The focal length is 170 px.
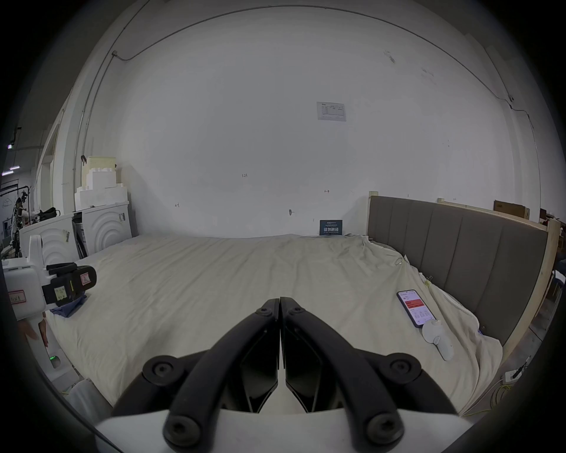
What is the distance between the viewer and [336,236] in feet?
3.742

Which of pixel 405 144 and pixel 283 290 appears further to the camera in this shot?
pixel 405 144

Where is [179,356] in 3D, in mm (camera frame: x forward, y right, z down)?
(257, -235, 294)

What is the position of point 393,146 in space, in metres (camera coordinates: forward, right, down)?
(1.081, 0.907, -0.659)

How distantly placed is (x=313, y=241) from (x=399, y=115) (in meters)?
1.326

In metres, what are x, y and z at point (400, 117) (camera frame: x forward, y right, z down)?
(1.011, 1.015, -0.944)

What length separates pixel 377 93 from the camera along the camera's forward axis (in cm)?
97.7

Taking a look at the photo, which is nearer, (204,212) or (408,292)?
(408,292)

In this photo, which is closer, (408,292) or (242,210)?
(408,292)

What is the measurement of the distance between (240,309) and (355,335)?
32.4 cm

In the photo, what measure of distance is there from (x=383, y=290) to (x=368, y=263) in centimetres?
21.3

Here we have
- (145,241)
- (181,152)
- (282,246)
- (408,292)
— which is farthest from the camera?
(181,152)

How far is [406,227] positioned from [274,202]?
34.91 inches

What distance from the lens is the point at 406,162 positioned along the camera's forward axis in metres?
1.099

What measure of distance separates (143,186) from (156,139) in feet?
1.533

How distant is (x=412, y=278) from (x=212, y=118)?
162.7 centimetres

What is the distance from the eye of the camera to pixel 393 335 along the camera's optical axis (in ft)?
0.986

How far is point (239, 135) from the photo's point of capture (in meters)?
1.129

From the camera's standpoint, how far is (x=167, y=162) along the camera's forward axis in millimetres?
1185

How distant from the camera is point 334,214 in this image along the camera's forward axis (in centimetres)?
122.8

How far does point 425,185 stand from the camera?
112.0cm

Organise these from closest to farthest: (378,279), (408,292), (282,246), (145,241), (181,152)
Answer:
(408,292) < (378,279) < (282,246) < (145,241) < (181,152)

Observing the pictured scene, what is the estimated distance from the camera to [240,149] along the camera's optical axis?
3.787ft
